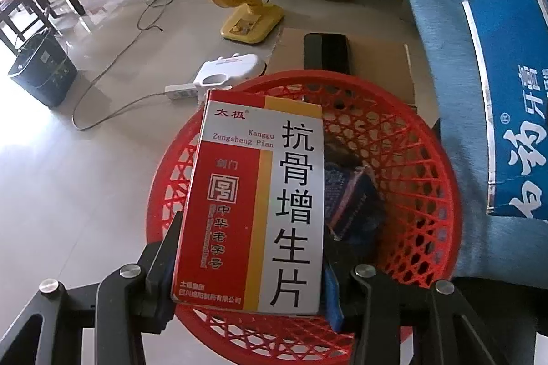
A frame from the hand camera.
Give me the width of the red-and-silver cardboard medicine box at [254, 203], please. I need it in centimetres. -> 5 centimetres.
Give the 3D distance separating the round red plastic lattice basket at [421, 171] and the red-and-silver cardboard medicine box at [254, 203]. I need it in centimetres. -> 18 centimetres.
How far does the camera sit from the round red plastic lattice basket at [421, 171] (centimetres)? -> 19 centimetres.
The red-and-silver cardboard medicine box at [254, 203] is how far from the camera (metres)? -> 0.09 metres.
